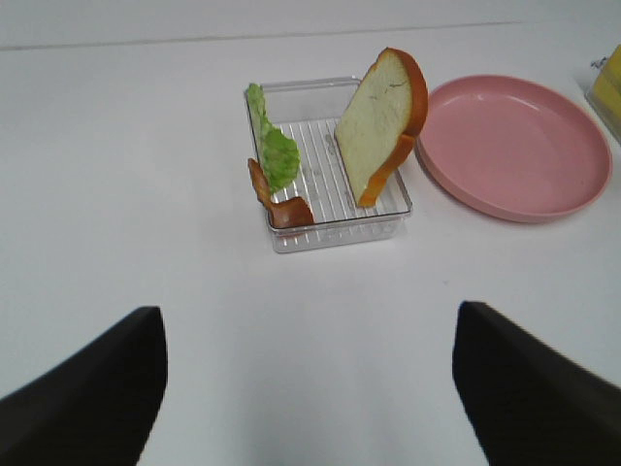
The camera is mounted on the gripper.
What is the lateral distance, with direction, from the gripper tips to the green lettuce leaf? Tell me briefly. 26 millimetres left.
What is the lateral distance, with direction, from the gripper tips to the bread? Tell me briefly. 73 millimetres right.
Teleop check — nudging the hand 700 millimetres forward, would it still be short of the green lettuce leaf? nope
